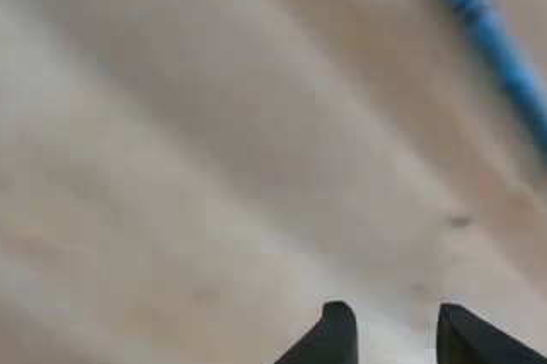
If a printed copy of the photo were rotated by 180 degrees twice, where would the blue crayon seen at (512,70) be, right or left?
=> right
Where, right or left, would the blue crayon seen at (512,70) be in a top-bottom flipped copy of the picture?
=> right
